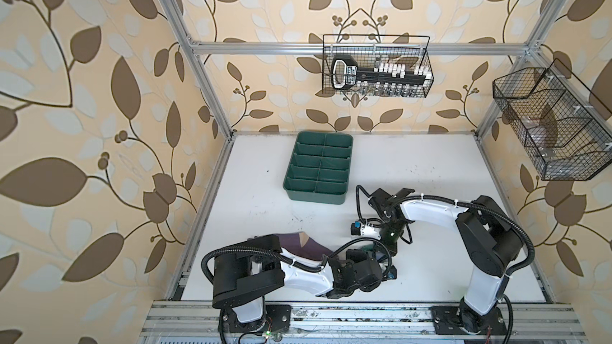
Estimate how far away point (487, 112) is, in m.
1.16
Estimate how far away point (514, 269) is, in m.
0.51
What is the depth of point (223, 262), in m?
0.47
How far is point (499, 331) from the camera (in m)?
0.73
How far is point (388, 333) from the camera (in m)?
0.74
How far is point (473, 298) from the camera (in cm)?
62.2
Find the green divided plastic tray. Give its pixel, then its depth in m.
(316, 173), 1.006 m
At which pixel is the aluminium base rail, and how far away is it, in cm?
(170, 329), 73.6 cm
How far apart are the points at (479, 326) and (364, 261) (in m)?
0.33
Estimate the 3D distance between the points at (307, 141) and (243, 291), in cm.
73.2
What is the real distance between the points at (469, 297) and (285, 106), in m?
0.93
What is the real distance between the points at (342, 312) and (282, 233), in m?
0.32
